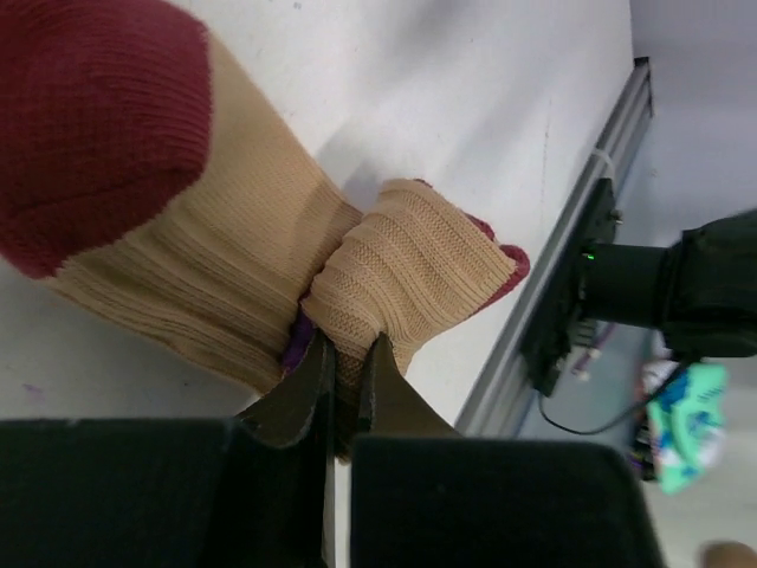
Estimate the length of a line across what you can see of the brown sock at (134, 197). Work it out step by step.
Actual size ≈ 7.5 cm
Endpoints: (81, 304), (215, 39)
Apparent size = sqrt((215 - 81)^2 + (304 - 39)^2) = 297 px
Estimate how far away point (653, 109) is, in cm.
53.5
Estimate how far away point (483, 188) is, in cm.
25.8
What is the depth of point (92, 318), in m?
0.114
